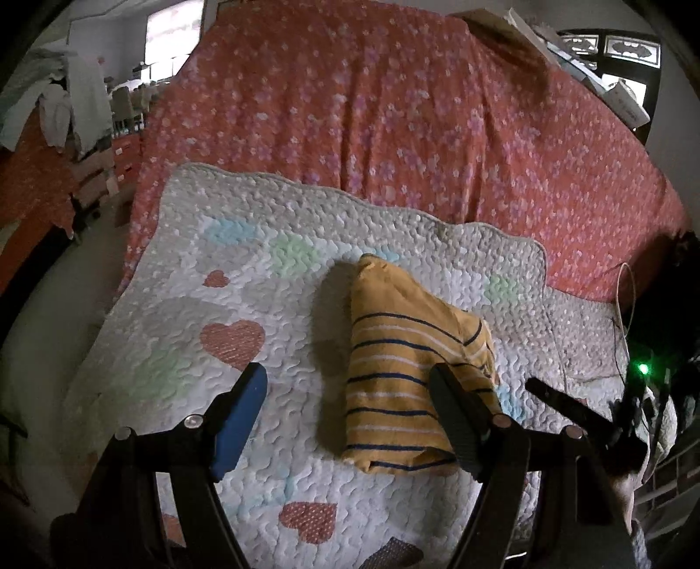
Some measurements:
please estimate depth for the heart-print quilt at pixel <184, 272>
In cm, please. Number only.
42.0

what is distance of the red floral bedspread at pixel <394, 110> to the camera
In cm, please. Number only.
39.3

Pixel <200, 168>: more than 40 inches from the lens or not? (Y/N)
N

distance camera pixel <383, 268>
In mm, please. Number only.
419

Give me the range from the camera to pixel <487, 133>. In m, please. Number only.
0.396

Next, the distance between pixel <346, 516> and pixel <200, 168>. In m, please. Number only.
0.604

